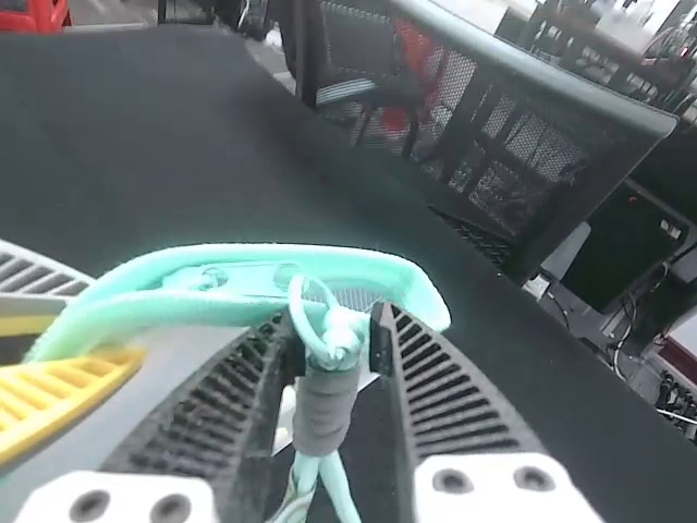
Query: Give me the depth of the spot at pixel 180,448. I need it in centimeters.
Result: 8.3
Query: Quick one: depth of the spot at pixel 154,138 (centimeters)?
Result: 49.4
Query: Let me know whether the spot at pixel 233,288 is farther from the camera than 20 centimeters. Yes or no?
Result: no
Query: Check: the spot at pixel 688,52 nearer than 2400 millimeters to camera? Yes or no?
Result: yes
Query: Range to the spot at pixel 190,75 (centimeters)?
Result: 58.9
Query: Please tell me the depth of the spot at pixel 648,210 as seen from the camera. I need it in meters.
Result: 1.542
